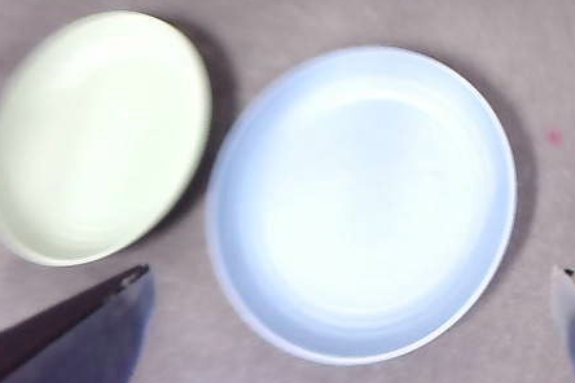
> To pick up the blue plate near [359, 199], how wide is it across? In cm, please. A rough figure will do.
21 cm
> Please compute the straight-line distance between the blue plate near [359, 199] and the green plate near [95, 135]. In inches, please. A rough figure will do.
9 in
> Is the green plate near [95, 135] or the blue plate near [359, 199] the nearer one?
the blue plate
